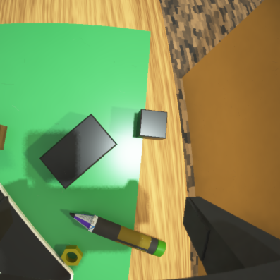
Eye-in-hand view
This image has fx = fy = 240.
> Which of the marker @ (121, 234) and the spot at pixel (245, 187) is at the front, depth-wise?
the marker @ (121, 234)
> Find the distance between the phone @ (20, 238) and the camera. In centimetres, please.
roughly 21.0 centimetres
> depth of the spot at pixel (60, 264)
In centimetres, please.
roughly 21.5 centimetres
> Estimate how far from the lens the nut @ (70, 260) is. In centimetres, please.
roughly 21.9 centimetres
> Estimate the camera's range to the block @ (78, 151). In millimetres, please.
roughly 211 millimetres
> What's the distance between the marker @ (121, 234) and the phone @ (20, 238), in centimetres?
roughly 10.7 centimetres
